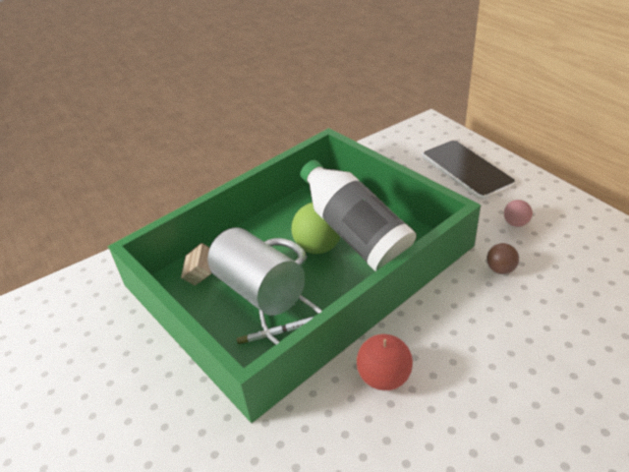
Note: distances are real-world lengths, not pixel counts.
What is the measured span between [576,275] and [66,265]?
164.1 centimetres

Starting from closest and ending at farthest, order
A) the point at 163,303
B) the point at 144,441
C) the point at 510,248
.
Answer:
1. the point at 144,441
2. the point at 163,303
3. the point at 510,248

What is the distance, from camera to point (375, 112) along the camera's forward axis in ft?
8.228

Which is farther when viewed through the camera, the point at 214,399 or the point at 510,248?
the point at 510,248

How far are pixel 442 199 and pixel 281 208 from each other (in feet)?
0.839

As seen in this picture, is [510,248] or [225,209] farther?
[225,209]

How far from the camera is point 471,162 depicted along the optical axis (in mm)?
950

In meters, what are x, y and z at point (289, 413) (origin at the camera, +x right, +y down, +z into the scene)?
(-0.028, 0.197, 0.630)

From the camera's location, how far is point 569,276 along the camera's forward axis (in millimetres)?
753

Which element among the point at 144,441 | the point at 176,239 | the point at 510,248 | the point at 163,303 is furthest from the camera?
the point at 176,239

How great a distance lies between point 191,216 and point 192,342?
0.220 meters

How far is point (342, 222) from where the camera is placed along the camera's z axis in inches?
28.00

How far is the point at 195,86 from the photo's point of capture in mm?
2835

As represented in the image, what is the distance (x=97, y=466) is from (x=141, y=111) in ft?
7.575

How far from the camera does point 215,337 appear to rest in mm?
715

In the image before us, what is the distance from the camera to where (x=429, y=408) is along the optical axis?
0.622 meters

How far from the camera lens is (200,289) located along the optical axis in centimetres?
78.0

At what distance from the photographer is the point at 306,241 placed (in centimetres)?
77.7

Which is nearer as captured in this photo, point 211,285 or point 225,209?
point 211,285

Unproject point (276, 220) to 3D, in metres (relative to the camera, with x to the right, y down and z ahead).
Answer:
(-0.059, -0.024, 0.880)

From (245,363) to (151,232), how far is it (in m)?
0.229

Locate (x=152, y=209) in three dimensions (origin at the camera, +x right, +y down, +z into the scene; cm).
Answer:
(-59.5, -9.6, 209.2)

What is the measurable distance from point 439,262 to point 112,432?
0.449 meters
